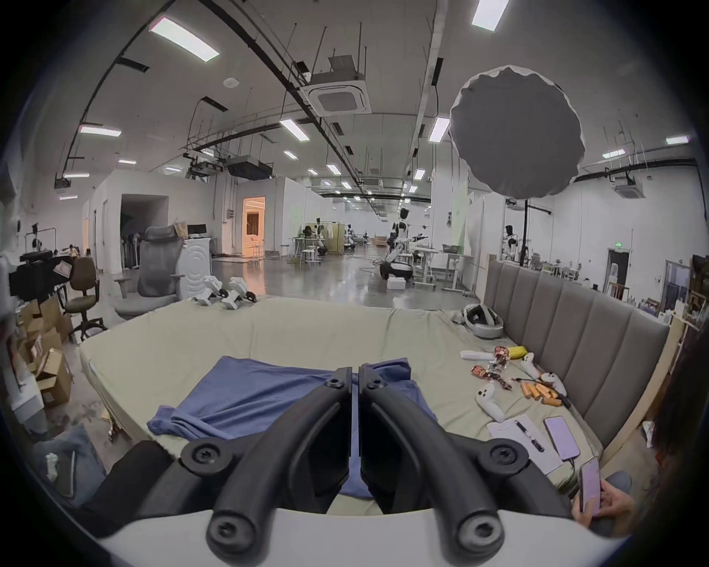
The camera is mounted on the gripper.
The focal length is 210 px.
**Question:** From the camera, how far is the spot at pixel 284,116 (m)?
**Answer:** It's about 4.571 meters away.

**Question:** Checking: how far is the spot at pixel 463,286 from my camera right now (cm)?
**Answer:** Close to 398.4 centimeters.

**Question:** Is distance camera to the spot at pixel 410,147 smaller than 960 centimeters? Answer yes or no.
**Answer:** Yes

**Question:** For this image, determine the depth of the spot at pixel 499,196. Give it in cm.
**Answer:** The camera is 231.4 centimeters from the spot at pixel 499,196.

